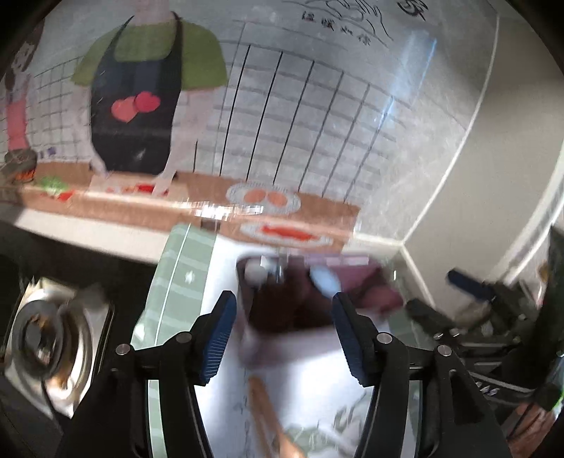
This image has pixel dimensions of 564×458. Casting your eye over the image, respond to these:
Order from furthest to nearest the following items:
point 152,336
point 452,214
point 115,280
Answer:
point 452,214
point 115,280
point 152,336

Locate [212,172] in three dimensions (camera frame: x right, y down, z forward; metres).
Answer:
(-0.103, -0.096, 0.294)

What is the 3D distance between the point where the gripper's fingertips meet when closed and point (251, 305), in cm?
5.9

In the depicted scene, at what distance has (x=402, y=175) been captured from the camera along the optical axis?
1.044 feet

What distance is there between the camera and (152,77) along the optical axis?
0.184m

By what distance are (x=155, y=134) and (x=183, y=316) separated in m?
0.251

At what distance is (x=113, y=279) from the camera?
238 mm

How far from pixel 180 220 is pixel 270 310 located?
0.779 ft

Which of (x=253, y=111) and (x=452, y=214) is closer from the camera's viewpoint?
(x=253, y=111)

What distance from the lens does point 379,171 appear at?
311 millimetres

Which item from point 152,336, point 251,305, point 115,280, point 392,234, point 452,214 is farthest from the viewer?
point 392,234

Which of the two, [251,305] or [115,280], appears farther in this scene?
[115,280]

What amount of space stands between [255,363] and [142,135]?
1.104ft

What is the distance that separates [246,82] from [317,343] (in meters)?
0.310

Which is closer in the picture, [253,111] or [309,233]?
[253,111]

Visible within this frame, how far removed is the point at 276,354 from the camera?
0.199 meters

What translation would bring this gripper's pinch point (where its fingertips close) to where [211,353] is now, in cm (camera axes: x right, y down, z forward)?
(-2.8, 1.0, -5.7)

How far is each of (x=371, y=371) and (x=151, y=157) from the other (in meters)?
0.346

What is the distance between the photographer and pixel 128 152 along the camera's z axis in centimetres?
24.9

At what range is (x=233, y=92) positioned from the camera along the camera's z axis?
221 millimetres

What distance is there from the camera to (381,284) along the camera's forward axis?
256 millimetres

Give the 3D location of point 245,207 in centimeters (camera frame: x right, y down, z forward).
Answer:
(-6.0, -4.9, 34.0)

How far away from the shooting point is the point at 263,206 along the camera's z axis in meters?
0.342

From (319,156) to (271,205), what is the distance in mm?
108

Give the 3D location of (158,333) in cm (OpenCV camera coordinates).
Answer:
(-14.8, 11.4, 20.9)

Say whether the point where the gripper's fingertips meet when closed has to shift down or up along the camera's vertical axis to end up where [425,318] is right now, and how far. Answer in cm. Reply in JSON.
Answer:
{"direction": "down", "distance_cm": 2.2}

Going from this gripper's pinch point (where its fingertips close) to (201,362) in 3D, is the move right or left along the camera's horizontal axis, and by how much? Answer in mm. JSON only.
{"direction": "left", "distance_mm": 29}
